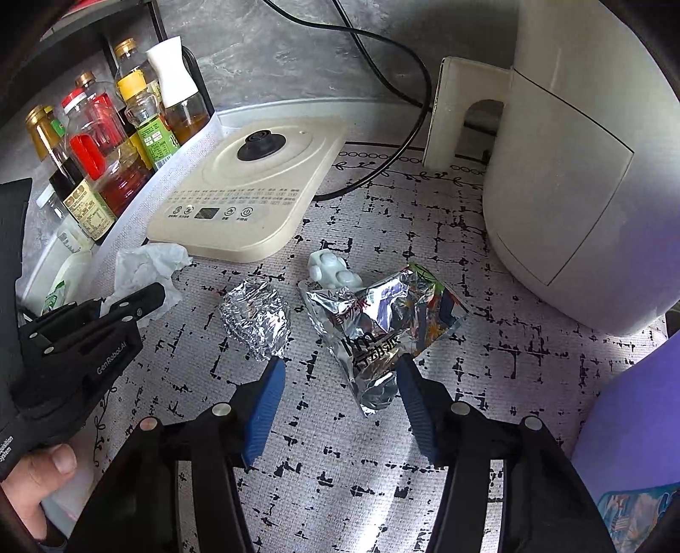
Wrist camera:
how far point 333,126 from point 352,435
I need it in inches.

11.8 inches.

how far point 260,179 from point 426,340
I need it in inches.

7.6 inches.

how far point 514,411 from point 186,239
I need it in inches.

10.7 inches.

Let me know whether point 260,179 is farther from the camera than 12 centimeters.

Yes.

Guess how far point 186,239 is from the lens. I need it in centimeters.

18.8 centimeters.

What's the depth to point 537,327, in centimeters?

14.8 centimeters.

